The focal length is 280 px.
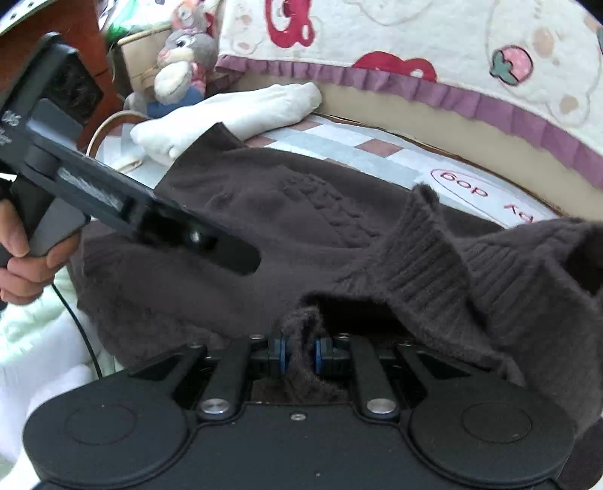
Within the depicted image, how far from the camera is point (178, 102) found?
67.5 centimetres

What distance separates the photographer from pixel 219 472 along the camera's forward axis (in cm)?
3.7

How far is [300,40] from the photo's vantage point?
20.34 inches

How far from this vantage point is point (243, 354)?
8.3cm

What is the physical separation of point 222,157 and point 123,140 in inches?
18.33

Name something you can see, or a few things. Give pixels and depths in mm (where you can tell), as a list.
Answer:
- sweater (302, 234)
- plush rabbit (185, 57): 660 mm
- white cloth (234, 113): 527 mm

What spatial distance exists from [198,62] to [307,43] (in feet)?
1.364

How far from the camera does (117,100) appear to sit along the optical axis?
0.597 m

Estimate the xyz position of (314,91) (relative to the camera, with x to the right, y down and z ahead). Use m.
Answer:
(0.042, -0.402, 0.587)

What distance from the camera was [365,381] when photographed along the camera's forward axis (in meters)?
0.066

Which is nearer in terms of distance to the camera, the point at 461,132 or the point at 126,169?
the point at 461,132

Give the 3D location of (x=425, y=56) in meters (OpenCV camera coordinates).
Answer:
(0.215, -0.339, 0.344)

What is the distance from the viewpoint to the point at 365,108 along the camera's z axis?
51.7cm

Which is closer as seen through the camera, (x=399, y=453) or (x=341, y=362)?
(x=399, y=453)

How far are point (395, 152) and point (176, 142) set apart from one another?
1.312 ft

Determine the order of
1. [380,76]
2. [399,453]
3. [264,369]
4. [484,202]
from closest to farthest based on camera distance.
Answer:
[399,453] < [264,369] < [484,202] < [380,76]

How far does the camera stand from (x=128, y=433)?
4.2 centimetres

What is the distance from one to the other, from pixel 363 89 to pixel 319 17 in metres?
0.203
